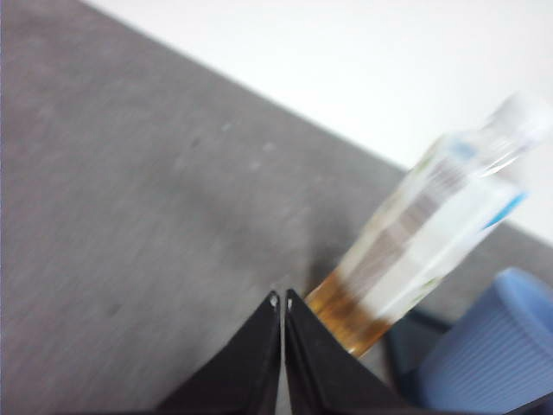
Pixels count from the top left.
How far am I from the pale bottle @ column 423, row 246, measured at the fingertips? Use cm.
It's 15.8 centimetres.
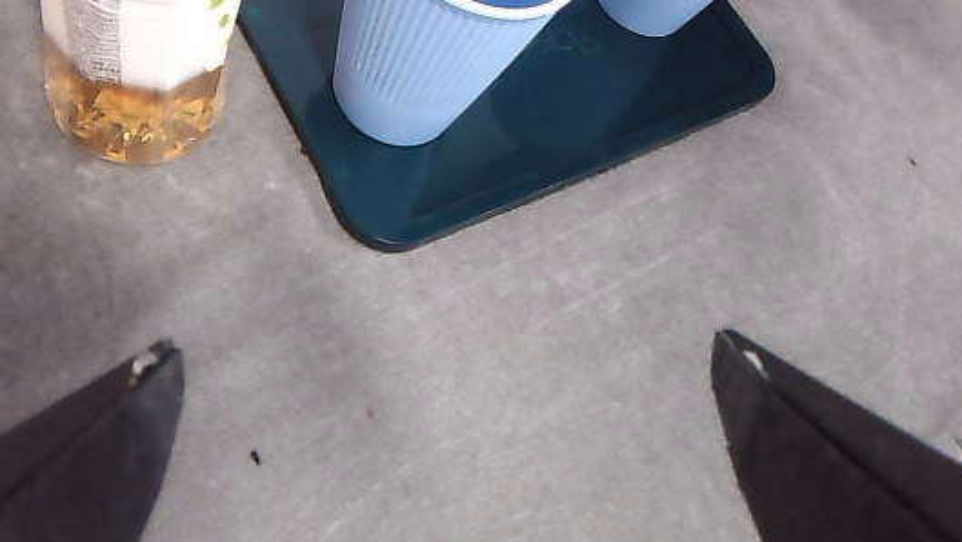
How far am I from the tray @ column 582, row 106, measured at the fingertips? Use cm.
It's 30.3 centimetres.
